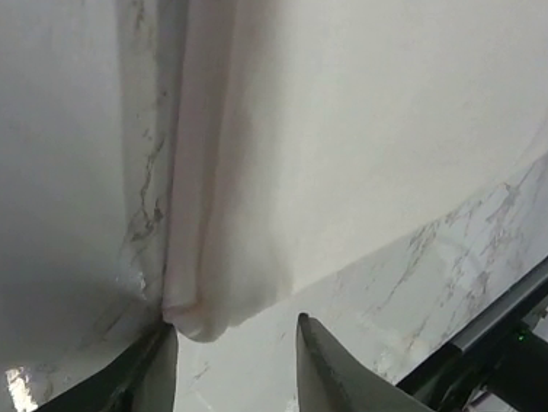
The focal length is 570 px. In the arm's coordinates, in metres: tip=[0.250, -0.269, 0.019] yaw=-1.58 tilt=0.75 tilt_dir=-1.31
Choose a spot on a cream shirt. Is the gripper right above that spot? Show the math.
Cream shirt: pixel (419, 85)
Going straight down, the gripper lands at: (231, 332)
Error right in the image ≈ 0.075 m
Error up in the image ≈ 0.045 m
Image right, in the arm's axes = (cos(yaw), sin(yaw)) = (cos(-1.58), sin(-1.58)) = (-0.009, -1.000)
Image up, in the arm's axes = (-sin(yaw), cos(yaw)) = (1.000, -0.009)
Move = error right × image right + error up × image up = 0.075 × (-0.009, -1.000) + 0.045 × (1.000, -0.009) = (0.044, -0.075) m
Target = tip + move = (0.250, -0.269) + (0.044, -0.075) = (0.294, -0.344) m
Length of the move = √(0.044² + (-0.075)²) = 0.087 m
Lined up (within 0.02 m)? 0.087 ≥ 0.02, so no
